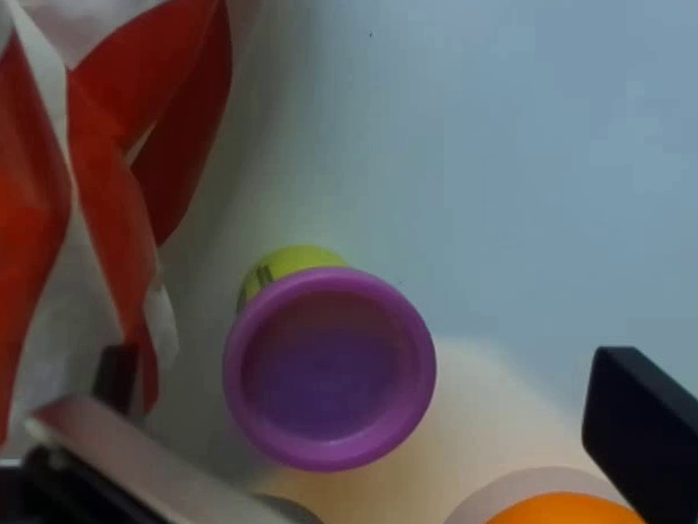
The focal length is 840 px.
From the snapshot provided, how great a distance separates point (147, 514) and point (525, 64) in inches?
7.56

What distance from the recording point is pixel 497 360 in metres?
0.271

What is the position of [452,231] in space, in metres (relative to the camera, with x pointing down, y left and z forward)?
(-0.009, -0.030, 0.257)

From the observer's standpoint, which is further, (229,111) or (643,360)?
(229,111)

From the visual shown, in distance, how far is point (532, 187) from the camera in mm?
258

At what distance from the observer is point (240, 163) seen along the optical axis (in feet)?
0.791

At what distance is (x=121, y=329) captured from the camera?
16.7cm

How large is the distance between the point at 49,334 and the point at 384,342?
0.078 meters

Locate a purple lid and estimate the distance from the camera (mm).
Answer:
(331, 368), 196 mm

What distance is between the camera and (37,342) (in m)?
0.152

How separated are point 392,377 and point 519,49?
0.348 ft

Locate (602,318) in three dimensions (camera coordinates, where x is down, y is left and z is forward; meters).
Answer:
(0.017, -0.076, 0.273)

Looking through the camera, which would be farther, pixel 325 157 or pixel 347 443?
pixel 325 157

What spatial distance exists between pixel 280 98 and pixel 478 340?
0.097 metres

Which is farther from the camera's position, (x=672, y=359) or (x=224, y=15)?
(x=672, y=359)

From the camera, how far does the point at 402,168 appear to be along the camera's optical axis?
250 mm

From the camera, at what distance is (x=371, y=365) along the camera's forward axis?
0.197m

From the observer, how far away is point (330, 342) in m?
0.195

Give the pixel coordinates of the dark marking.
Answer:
[265,275]
